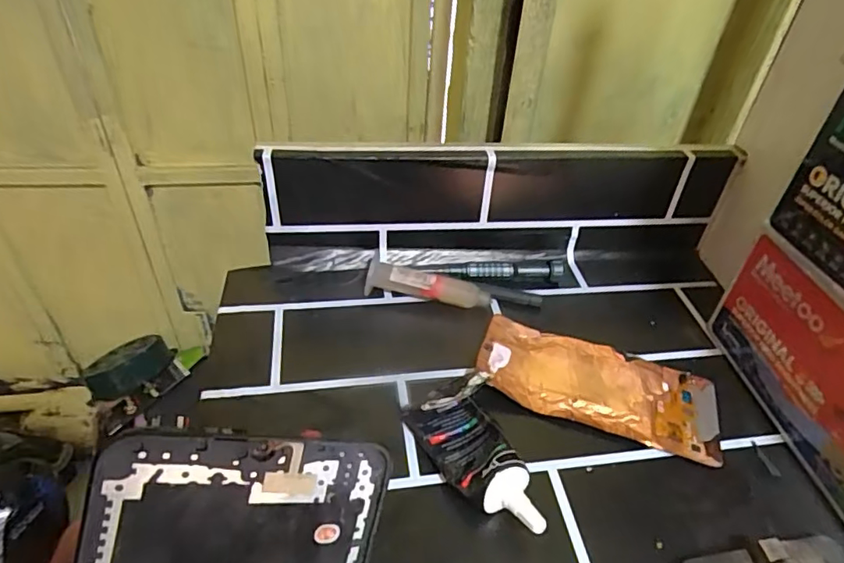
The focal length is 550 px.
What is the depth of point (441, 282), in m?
0.383
